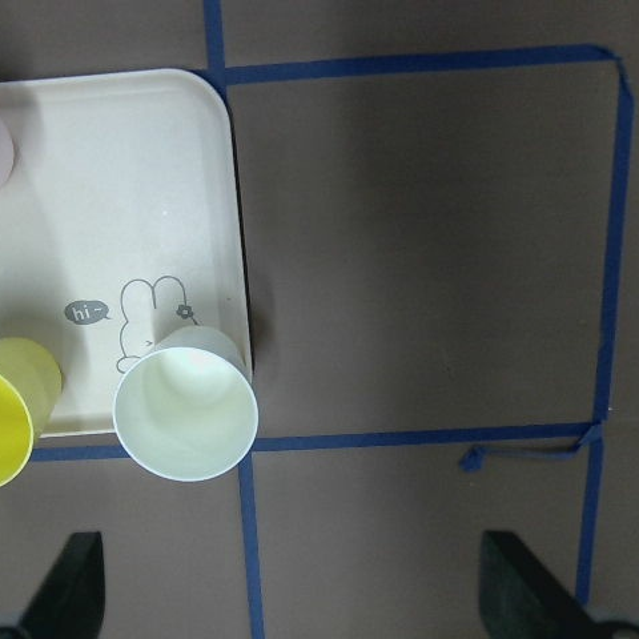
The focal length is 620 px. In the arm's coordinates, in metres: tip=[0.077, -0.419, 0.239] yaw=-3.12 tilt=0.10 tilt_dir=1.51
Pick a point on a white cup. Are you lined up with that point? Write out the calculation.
White cup: at (185, 406)
Going straight down, the gripper lands at: (273, 330)
Offset right in the picture ≈ -0.059 m
Offset up in the picture ≈ -0.049 m
Picture right, in the arm's axes = (cos(yaw), sin(yaw)) = (cos(-3.12), sin(-3.12)) = (-1.000, -0.022)
Picture up, in the arm's axes = (-sin(yaw), cos(yaw)) = (0.022, -1.000)
Move = offset right × picture right + offset up × picture up = -0.059 × (-1.000, -0.022) + (-0.049) × (0.022, -1.000) = (0.058, 0.050) m
Goal = tip + move = (0.077, -0.419) + (0.058, 0.050) = (0.135, -0.369) m
Length of the move = √(0.058² + 0.050²) = 0.077 m
Lined up (within 0.02 m)? 0.077 ≥ 0.02, so no
